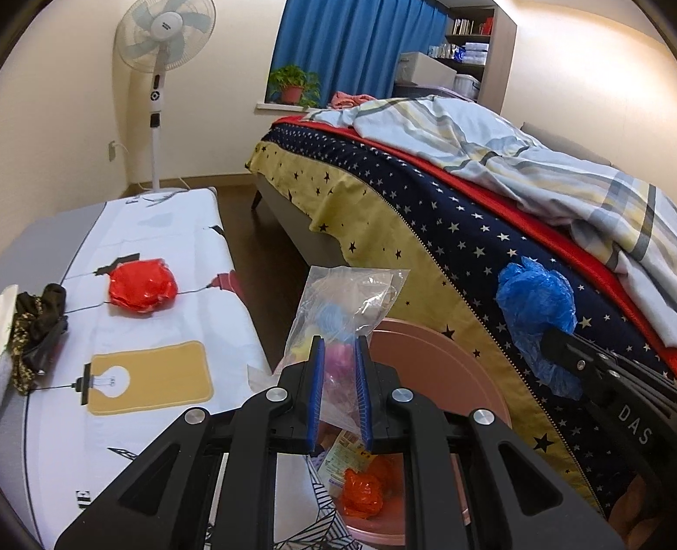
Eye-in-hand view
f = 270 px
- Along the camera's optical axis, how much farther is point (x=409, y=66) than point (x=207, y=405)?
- 1610 millimeters
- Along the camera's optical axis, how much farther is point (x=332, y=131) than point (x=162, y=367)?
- 382 millimeters
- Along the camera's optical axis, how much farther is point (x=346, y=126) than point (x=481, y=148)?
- 245 millimeters
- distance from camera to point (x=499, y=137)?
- 453 millimeters
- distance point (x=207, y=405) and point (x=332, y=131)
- 579 millimeters
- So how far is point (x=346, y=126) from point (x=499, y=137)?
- 394 millimeters
